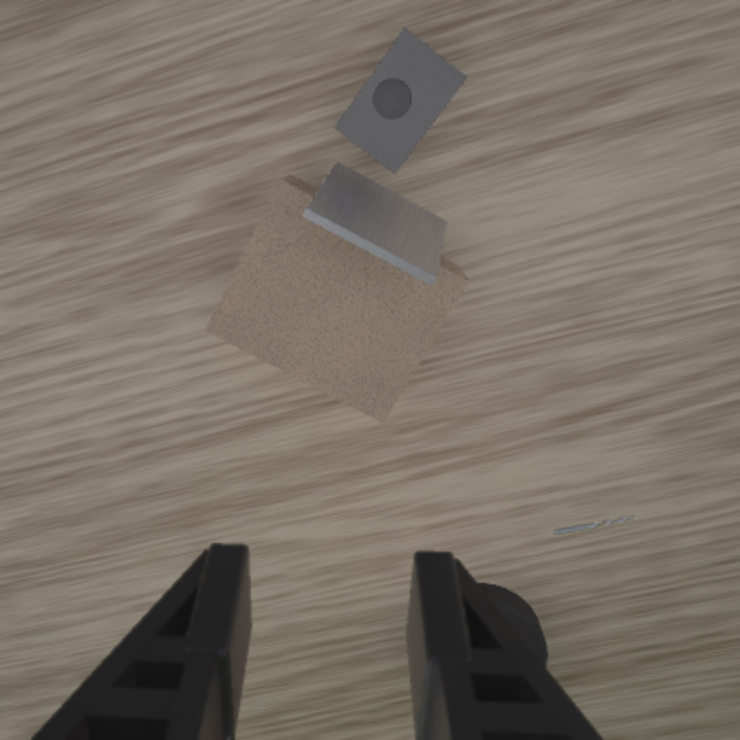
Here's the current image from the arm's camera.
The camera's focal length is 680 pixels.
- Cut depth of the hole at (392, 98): 11mm
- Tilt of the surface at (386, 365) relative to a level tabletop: 0°
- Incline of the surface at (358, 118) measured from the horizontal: 0°
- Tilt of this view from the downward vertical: 19°
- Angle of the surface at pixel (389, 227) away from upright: 18°
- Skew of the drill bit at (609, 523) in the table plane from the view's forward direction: 74°
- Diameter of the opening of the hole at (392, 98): 21mm
